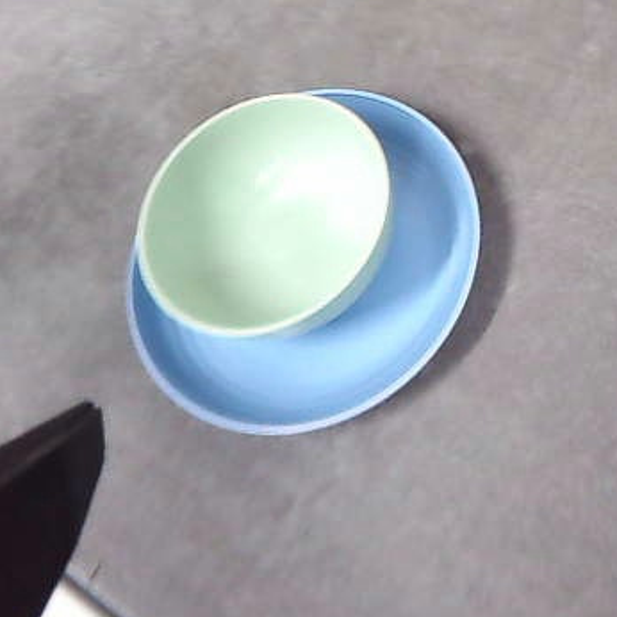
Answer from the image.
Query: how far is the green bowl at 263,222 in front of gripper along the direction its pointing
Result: Roughly 31.7 centimeters.
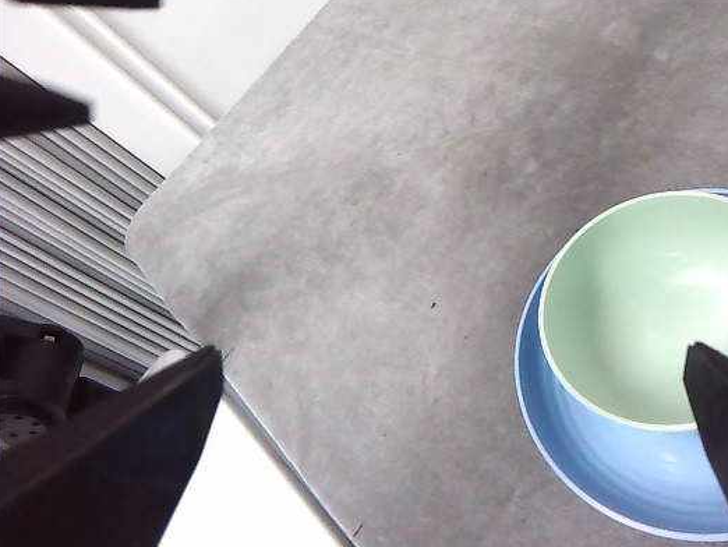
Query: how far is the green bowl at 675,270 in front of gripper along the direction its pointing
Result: Roughly 22.9 centimeters.
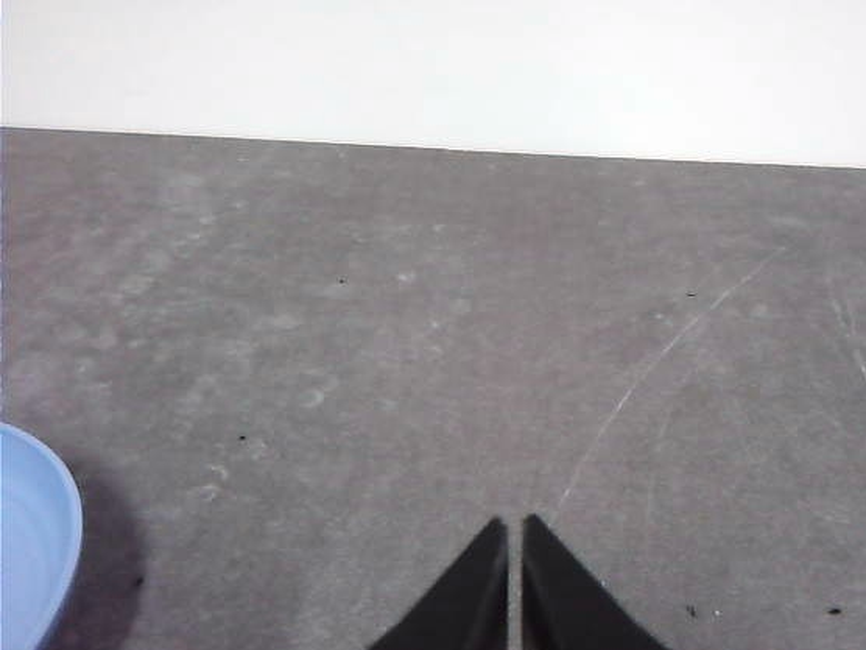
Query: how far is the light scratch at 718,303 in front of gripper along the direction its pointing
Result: Roughly 32.6 centimeters.
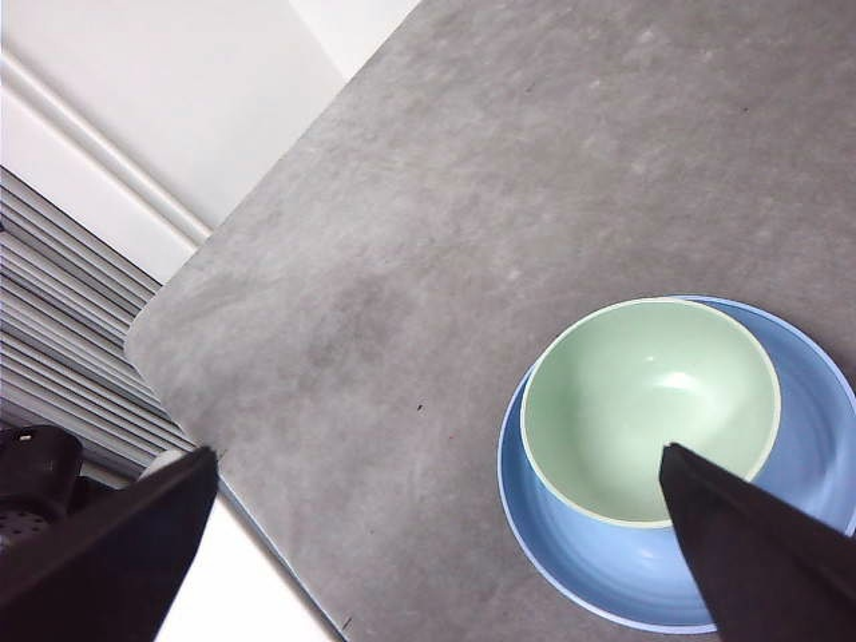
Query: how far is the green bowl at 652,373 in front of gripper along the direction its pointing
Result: Roughly 23.2 centimeters.
